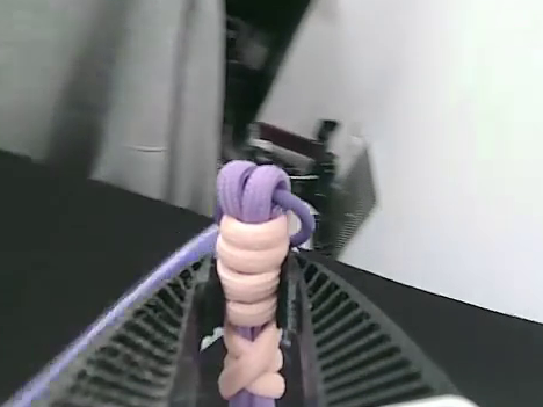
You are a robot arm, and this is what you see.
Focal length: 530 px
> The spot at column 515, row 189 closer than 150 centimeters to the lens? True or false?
True.
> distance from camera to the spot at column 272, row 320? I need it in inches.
5.5 inches.
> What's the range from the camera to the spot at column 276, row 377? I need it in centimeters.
14.1 centimeters.
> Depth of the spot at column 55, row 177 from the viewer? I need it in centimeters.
53.0 centimeters.
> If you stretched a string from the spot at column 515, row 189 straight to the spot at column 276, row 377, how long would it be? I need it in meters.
0.769 meters.
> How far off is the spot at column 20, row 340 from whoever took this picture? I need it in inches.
16.1 inches.
